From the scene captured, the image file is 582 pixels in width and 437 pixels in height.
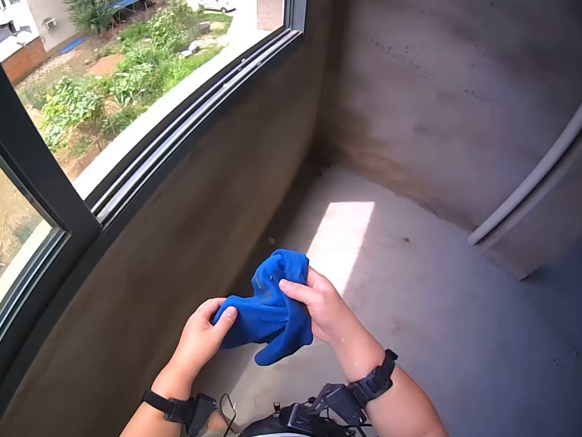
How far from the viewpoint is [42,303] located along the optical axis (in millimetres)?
324

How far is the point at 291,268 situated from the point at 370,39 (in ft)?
4.438

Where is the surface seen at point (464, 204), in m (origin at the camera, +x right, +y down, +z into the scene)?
(1.166, -0.112, 1.738)

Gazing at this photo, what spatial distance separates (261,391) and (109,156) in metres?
1.235

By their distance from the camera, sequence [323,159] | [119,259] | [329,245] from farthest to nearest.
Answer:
[323,159] > [329,245] > [119,259]

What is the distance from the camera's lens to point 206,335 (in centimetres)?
39.5

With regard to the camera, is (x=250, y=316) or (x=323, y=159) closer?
(x=250, y=316)

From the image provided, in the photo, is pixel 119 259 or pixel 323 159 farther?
pixel 323 159

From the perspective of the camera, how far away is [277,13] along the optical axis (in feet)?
3.041

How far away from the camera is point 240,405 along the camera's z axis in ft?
3.864

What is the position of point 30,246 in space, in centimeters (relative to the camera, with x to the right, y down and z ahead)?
(-51.3, 4.6, 42.4)

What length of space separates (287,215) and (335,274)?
0.450 meters

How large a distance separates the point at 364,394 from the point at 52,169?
51.1cm

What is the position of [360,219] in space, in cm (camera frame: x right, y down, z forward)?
(44.1, 0.2, 184.2)

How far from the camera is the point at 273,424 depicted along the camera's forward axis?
418 mm

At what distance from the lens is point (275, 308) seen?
0.393 metres

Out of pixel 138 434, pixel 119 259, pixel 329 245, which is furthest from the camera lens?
pixel 329 245

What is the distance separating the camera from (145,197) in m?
0.516

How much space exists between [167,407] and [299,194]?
63.38 inches

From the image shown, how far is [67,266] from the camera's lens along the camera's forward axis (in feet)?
1.202

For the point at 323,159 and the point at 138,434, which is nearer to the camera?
the point at 138,434

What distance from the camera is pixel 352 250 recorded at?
67.18 inches

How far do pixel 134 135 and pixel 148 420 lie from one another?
546 mm
